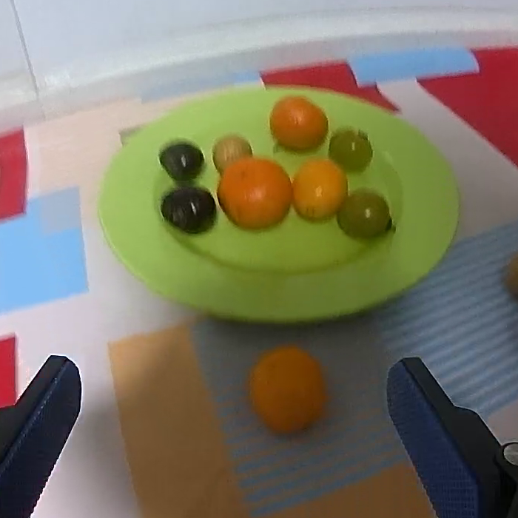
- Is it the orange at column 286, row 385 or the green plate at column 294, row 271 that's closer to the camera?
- The orange
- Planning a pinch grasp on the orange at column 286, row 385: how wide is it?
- About 30 mm
